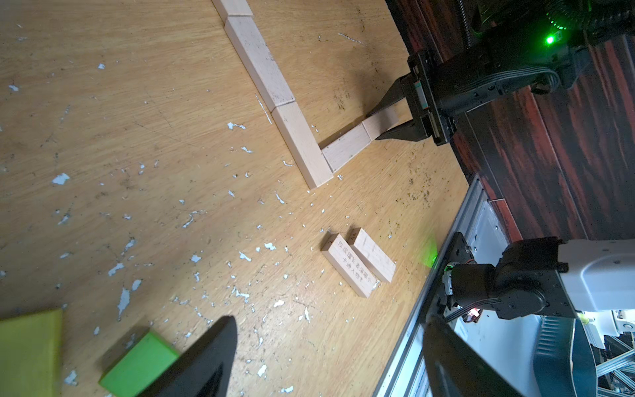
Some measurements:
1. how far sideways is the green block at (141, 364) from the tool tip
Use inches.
4.4 in left
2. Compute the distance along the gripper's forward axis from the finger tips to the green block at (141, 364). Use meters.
approx. 0.016 m
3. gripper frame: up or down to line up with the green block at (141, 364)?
down
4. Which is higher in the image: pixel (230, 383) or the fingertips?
the fingertips
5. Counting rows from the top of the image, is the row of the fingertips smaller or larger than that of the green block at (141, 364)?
smaller
